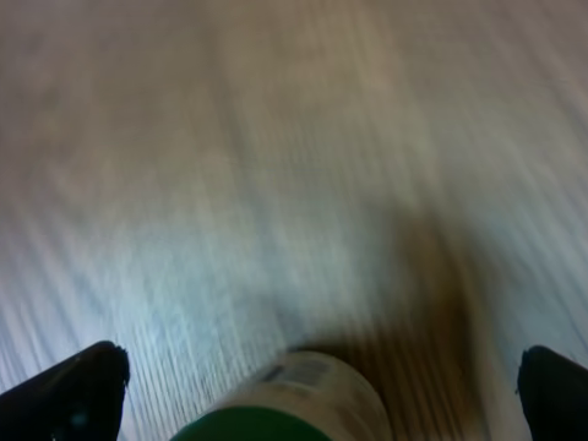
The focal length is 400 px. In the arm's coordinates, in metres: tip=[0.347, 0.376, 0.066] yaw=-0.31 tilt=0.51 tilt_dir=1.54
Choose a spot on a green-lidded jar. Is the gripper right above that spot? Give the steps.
Green-lidded jar: pixel (308, 386)
Going straight down, the gripper lands at: (357, 313)
Offset right in the image ≈ -0.012 m
Offset up in the image ≈ -0.015 m
Image right, in the arm's axes = (cos(yaw), sin(yaw)) = (cos(-0.31), sin(-0.31)) = (0.952, -0.305)
Image up, in the arm's axes = (-sin(yaw), cos(yaw)) = (0.305, 0.952)
Move = offset right × image right + offset up × image up = -0.012 × (0.952, -0.305) + (-0.015) × (0.305, 0.952) = (-0.016, -0.011) m
Target = tip + move = (0.347, 0.376) + (-0.016, -0.011) = (0.331, 0.365) m
Distance to move = √((-0.016)² + (-0.011)²) = 0.019 m
Lined up (within 0.02 m)? 0.019 < 0.02, so yes
